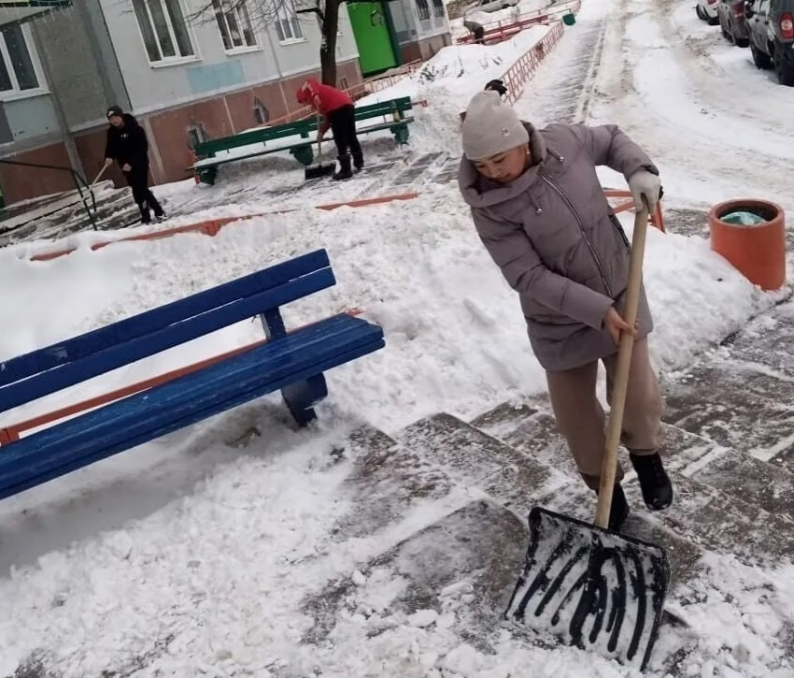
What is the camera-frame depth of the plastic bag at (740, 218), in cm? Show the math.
Edge pixels: (719, 218), (763, 218)
True span parallel to the image plane ≈ 27.6 cm
Span in the image = 763 − 719 = 44 px
Focal length ≈ 780 px
Distance from the camera = focal length × true span / span in the image = 780 × 27.6 / 44 = 489.3 cm
